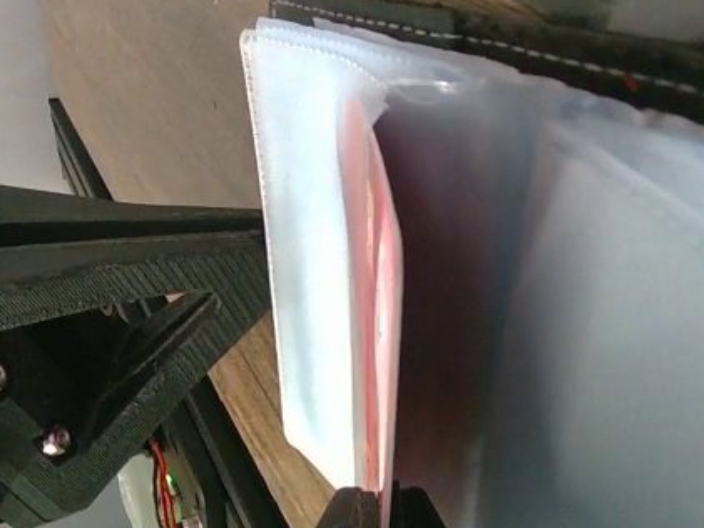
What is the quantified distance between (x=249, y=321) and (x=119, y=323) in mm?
49

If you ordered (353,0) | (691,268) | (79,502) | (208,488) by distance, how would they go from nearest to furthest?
(691,268)
(353,0)
(79,502)
(208,488)

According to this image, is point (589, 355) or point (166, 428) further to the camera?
point (166, 428)

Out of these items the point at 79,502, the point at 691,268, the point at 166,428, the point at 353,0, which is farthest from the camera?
the point at 166,428

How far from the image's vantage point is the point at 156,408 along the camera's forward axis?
0.151 m

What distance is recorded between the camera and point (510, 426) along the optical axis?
0.097 metres

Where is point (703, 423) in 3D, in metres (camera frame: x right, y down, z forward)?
(0.038, 0.017, 0.069)

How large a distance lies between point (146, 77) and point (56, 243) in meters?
0.118

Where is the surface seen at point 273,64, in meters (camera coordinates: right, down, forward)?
(-0.014, -0.036, 0.120)

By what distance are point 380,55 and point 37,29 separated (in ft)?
1.686

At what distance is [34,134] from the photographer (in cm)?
56.3

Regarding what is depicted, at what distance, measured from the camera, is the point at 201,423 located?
0.300 meters

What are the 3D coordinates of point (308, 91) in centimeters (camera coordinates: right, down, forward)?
(-0.8, -3.0, 11.5)

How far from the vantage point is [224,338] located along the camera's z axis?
148mm

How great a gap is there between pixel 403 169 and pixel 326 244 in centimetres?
3.1

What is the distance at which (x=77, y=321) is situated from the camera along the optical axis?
0.551 feet

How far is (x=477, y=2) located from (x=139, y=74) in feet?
0.639

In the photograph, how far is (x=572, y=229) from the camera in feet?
0.252

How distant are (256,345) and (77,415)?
0.059 m

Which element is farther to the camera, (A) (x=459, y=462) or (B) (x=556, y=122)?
(A) (x=459, y=462)

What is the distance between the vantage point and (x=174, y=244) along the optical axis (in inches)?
5.46

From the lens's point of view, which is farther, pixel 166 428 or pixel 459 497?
pixel 166 428

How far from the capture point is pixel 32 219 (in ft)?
0.482
